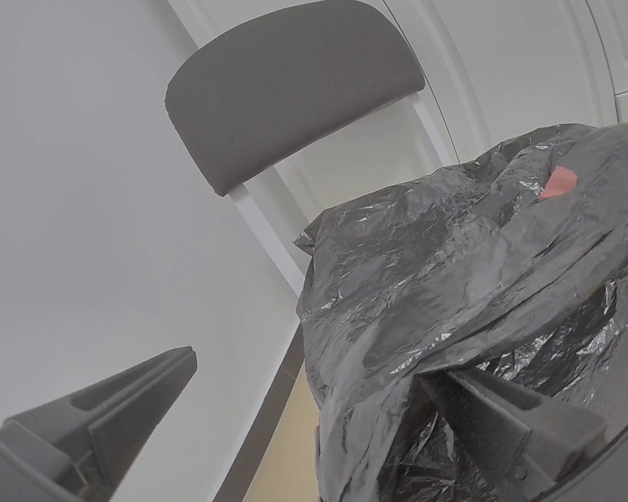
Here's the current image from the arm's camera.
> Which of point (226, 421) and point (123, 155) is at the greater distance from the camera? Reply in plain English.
Of point (226, 421) and point (123, 155), the camera is farther from point (226, 421).
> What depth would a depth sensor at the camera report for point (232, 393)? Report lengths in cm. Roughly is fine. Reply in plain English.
From the lens, point (232, 393) is about 60 cm away.
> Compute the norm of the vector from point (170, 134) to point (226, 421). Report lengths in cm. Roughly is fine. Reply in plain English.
The distance of point (170, 134) from point (226, 421) is about 78 cm.
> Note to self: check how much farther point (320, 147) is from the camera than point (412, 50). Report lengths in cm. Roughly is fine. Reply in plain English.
The extra depth of point (320, 147) over point (412, 50) is 18 cm.
